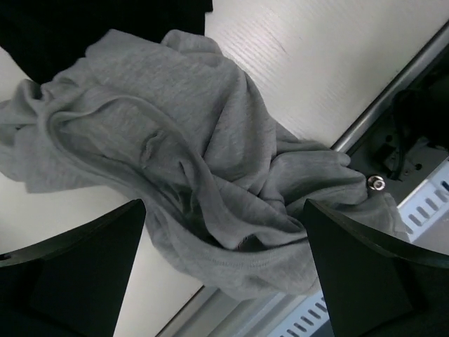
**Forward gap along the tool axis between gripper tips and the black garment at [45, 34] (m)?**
0.124 metres.

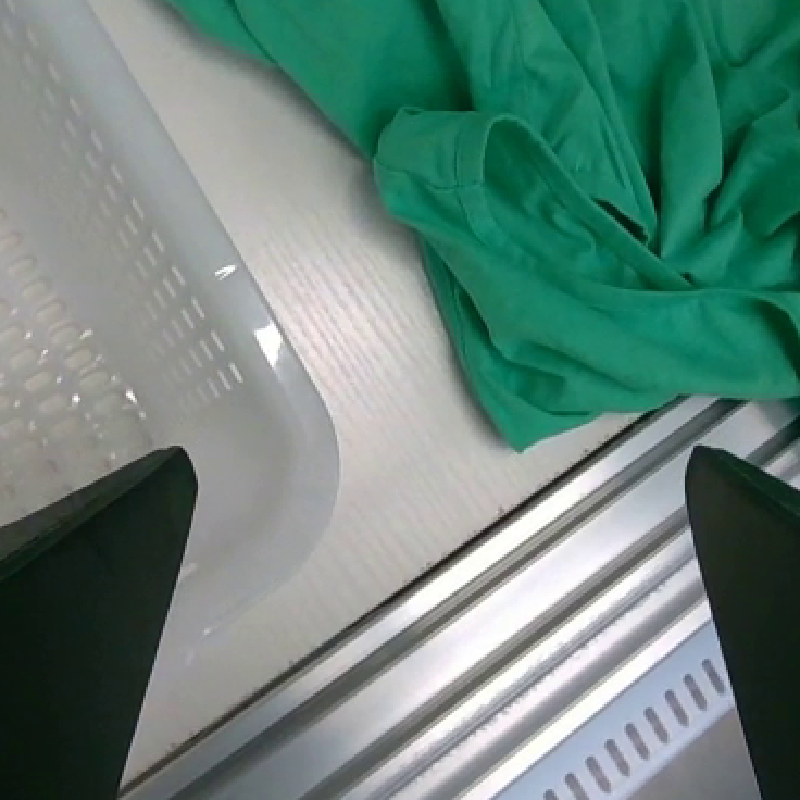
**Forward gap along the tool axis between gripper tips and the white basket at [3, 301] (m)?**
0.127 metres.

